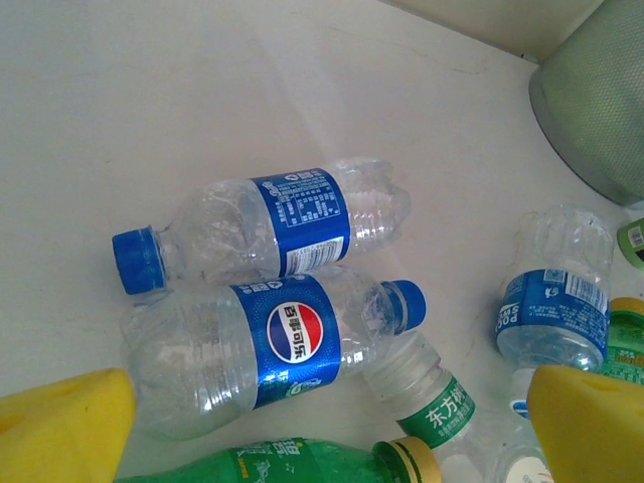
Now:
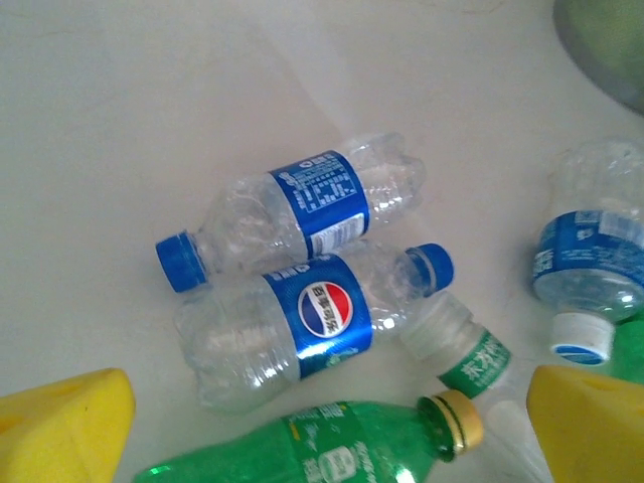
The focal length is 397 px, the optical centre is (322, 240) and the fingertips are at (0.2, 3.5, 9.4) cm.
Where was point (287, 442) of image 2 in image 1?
[233, 479]
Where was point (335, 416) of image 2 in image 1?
[290, 453]
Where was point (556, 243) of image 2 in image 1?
[524, 297]
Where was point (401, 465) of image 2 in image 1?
out of view
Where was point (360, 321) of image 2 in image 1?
[330, 350]
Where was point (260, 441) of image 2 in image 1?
[201, 476]
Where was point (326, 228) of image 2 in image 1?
[304, 247]
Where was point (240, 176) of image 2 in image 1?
[218, 179]
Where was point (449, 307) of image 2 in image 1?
[419, 347]
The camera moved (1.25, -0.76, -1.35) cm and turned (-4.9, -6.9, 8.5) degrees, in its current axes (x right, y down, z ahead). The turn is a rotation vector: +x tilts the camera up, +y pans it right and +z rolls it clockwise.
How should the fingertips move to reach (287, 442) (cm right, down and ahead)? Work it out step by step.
Same point in image 1: (233, 479)
Lens distortion: small
Without the rotation = (233, 479) rotated by (4.9, 6.9, -8.5) degrees = (316, 438)
Disparity in x = 316 - 287 = 29 px
Pixels from centre = 316 - 322 = -6 px
Depth = (focal length * move right - pixels from centre * move ahead) / disparity = (397 * 1.25 - (-6) * (-1.35)) / 29 = (496.25 - 8.1) / 29 = 488.15 / 29 = 16.8 cm
Right of the camera = (x - centre x) * depth / focal length = (287 - 322) * 16.8 / 397 = -1.5 cm
Down from the camera = (y - centre y) * depth / focal length = (442 - 240) * 16.8 / 397 = 8.5 cm
From the fingertips = (right, down, depth) - fingertips = (-1.5, 8.5, 16.8) - (0.2, 3.5, 9.4) = (-1.7, 5.0, 7.4) cm
Between the fingers? no
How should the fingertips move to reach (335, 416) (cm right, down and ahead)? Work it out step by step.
Same point in image 1: (290, 453)
Lens distortion: small
Without the rotation = (290, 453) rotated by (4.9, 6.9, -8.5) degrees = (366, 410)
Disparity in x = 366 - 335 = 31 px
Pixels from centre = 366 - 322 = 44 px
Depth = (focal length * move right - pixels from centre * move ahead) / disparity = (397 * 1.25 - 44 * (-1.35)) / 31 = (496.25 - (-59.4)) / 31 = 555.65 / 31 = 17.9 cm
Right of the camera = (x - centre x) * depth / focal length = (335 - 322) * 17.9 / 397 = 0.6 cm
Down from the camera = (y - centre y) * depth / focal length = (416 - 240) * 17.9 / 397 = 7.9 cm
From the fingertips = (right, down, depth) - fingertips = (0.6, 7.9, 17.9) - (0.2, 3.5, 9.4) = (0.4, 4.4, 8.5) cm
Between the fingers? no
